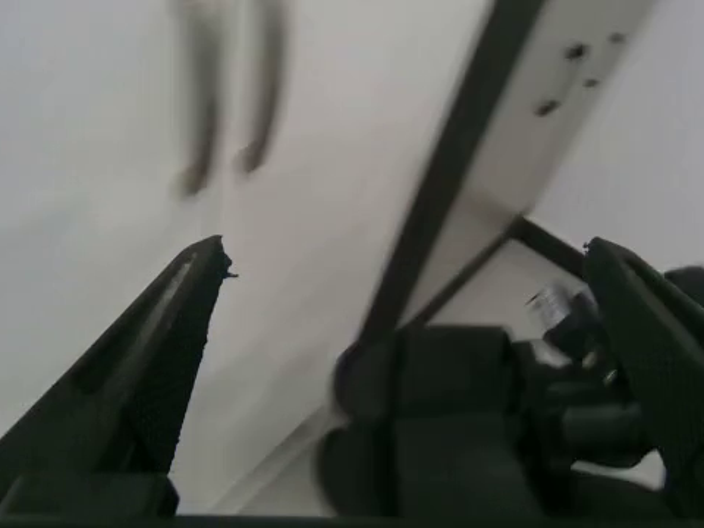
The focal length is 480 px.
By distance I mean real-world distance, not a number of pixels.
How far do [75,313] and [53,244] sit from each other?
40 mm

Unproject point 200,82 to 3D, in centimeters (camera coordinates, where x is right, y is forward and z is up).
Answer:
(-7.5, 23.9, 8.9)

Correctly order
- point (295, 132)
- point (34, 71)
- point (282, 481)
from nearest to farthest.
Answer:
1. point (34, 71)
2. point (295, 132)
3. point (282, 481)

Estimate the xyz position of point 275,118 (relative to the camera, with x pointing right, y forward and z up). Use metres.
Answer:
(-0.048, 0.298, 0.090)

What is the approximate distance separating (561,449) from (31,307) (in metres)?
0.25

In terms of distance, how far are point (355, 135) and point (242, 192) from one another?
131 mm

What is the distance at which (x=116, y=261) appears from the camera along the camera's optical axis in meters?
0.24

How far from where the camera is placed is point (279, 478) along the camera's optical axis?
2.229 feet

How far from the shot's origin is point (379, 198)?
48.5cm

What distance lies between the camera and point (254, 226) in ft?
1.07

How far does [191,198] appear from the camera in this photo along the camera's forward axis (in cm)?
26.4

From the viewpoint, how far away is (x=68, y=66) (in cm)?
18.3

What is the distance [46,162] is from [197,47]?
0.09 meters

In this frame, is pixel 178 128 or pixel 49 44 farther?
pixel 178 128

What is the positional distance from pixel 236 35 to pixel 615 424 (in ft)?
0.87

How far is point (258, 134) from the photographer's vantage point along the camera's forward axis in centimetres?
29.1

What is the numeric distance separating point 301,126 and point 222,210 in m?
0.08

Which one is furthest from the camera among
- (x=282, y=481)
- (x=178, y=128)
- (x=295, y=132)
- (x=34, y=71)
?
(x=282, y=481)

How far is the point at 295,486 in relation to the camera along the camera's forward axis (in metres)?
0.68

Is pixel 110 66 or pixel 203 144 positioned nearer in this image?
pixel 110 66

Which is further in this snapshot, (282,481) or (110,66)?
(282,481)

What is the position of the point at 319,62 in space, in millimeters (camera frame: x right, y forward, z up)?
(-22, 314, 131)

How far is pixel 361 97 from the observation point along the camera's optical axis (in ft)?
1.23
